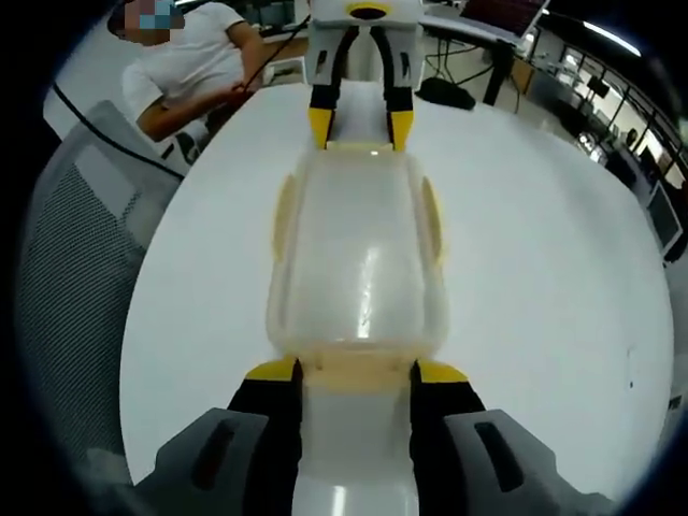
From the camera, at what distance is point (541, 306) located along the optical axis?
13.6 cm

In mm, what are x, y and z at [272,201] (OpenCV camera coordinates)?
(-68, -50, 178)

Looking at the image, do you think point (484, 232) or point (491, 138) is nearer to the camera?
point (484, 232)

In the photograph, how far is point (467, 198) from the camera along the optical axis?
181mm

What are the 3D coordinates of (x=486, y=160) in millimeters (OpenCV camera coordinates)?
(151, -115, 210)

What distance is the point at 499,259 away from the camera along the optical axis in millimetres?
154

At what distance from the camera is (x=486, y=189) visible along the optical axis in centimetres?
18.7

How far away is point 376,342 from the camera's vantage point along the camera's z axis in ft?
0.413

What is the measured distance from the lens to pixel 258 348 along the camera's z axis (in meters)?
0.127

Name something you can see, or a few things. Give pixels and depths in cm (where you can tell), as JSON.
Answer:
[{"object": "white shirt", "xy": [200, 59]}, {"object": "container", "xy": [360, 258], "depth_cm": 14.9}, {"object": "chair", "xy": [75, 280]}]

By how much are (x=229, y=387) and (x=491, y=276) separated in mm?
199

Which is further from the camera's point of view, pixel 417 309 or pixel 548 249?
pixel 548 249

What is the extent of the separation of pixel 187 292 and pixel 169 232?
78 millimetres

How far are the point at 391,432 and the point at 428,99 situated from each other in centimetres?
39.8

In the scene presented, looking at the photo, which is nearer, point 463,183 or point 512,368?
point 512,368

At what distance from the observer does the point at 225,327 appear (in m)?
0.132

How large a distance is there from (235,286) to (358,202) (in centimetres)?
11.0

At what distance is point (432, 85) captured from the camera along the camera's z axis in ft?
0.867
